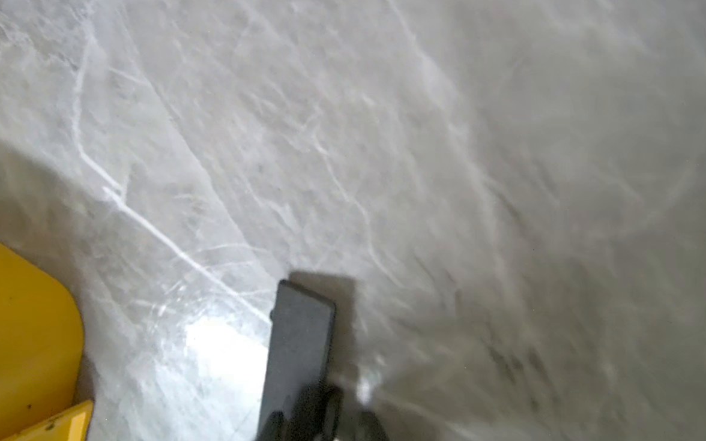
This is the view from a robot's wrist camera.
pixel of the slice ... slice not found
